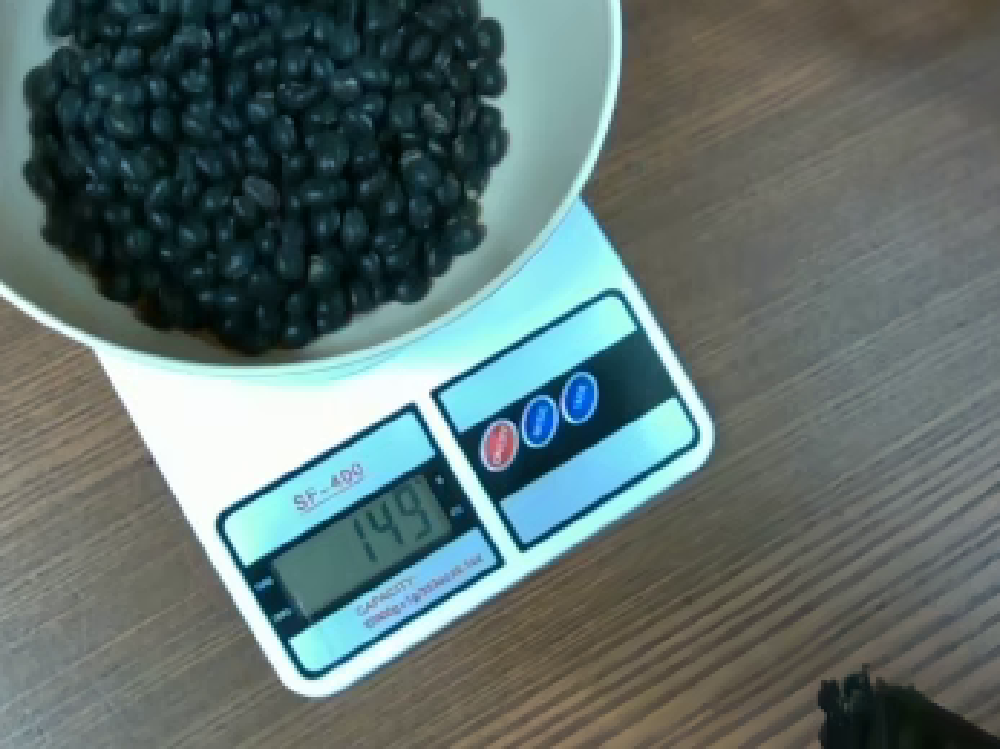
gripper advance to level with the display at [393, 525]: 160 mm
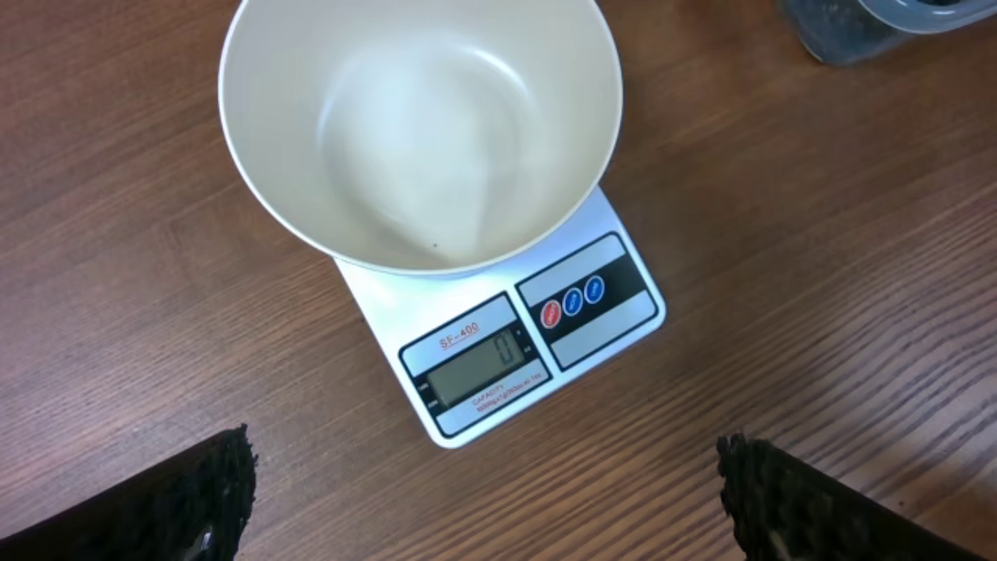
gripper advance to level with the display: 159 mm
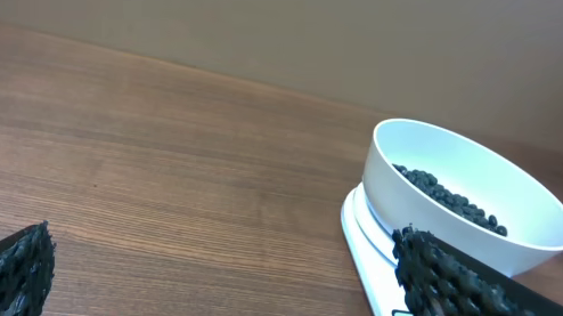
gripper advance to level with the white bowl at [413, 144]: 272 mm
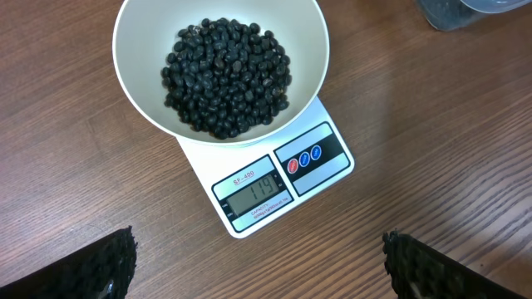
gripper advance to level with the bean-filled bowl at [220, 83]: 185 mm
